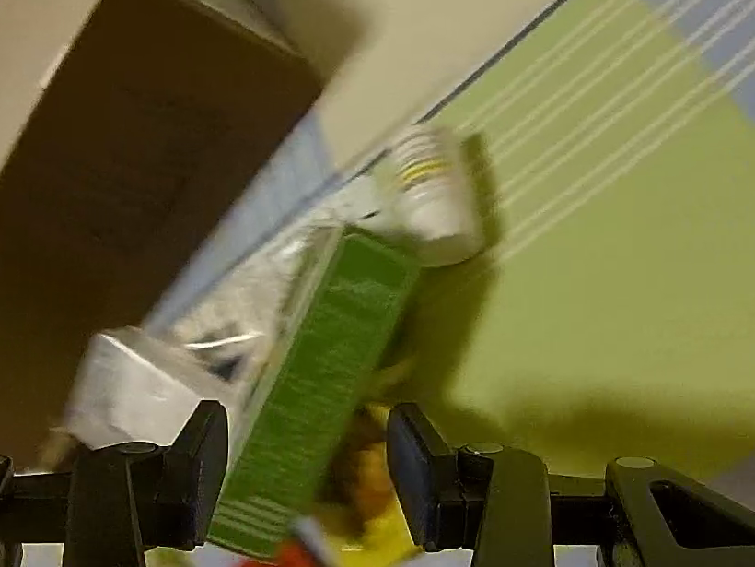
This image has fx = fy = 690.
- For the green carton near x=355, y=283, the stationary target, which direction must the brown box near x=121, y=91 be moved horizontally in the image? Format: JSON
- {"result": "right"}
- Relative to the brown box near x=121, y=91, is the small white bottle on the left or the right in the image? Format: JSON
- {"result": "right"}
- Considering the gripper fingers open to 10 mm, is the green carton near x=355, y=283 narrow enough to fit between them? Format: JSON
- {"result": false}
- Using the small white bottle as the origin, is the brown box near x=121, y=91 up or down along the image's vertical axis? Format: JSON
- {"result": "up"}
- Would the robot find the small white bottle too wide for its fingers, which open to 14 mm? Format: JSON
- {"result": true}
